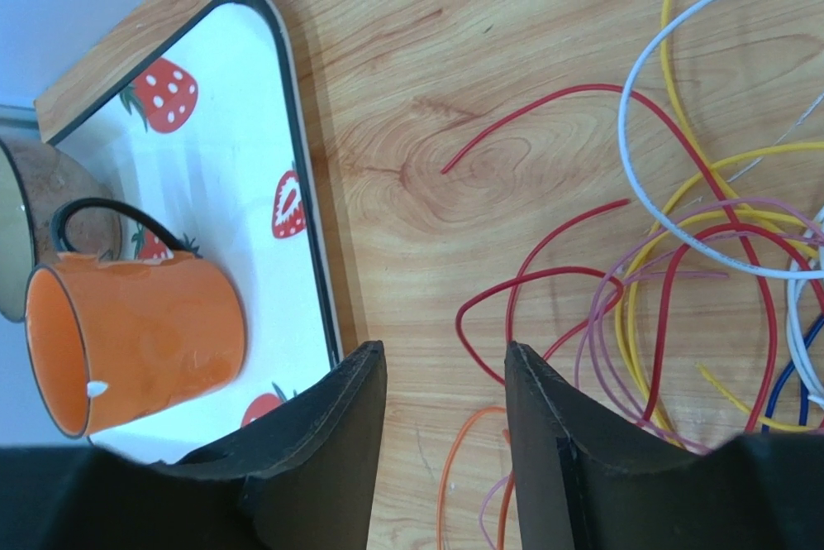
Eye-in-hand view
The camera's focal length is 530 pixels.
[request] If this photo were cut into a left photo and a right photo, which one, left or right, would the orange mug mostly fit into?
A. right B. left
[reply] B.
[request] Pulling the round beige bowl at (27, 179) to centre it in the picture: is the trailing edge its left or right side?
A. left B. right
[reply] A.
